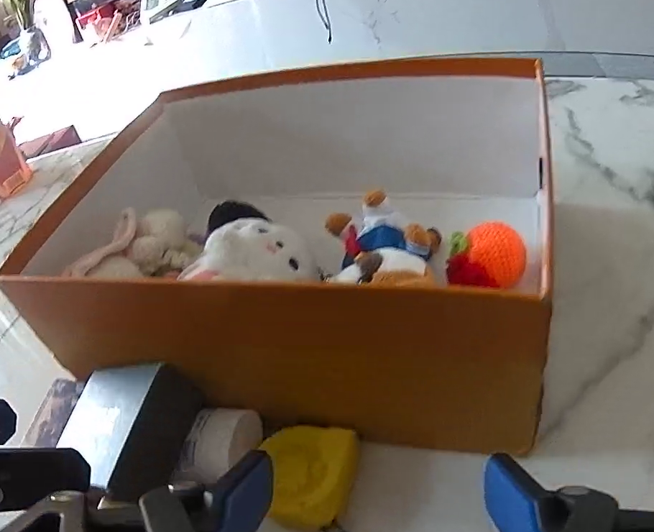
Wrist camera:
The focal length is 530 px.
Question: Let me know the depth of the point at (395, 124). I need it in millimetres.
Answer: 374

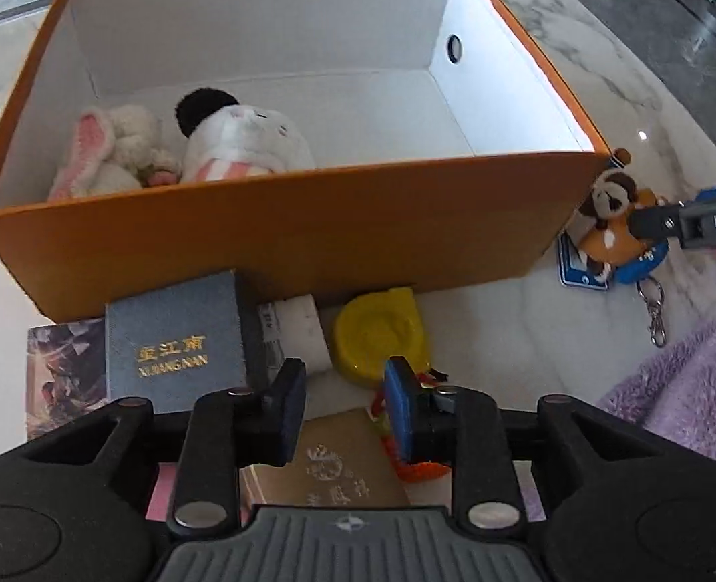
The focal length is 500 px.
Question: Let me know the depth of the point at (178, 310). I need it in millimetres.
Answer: 218

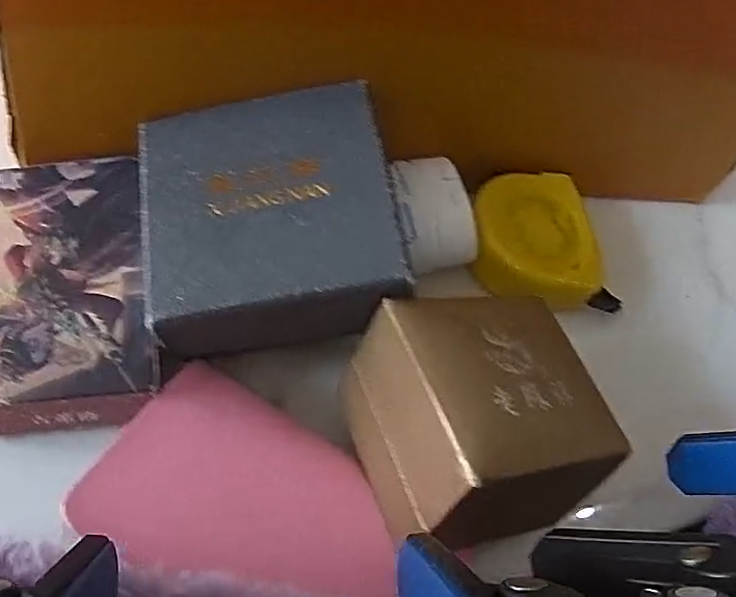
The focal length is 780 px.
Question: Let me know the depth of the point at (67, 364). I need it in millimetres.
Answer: 204

